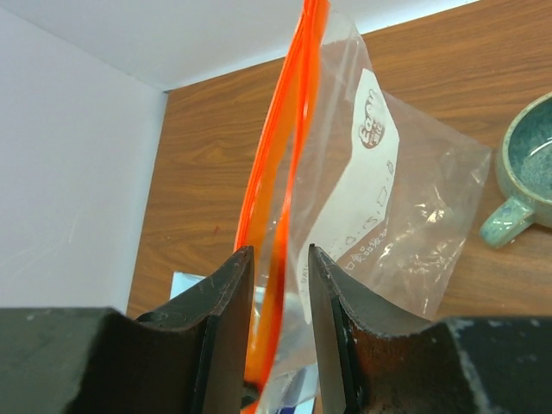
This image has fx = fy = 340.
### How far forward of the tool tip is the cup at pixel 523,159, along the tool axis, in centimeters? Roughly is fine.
roughly 16 cm

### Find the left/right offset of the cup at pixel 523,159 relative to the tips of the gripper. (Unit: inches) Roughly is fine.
right 9 in

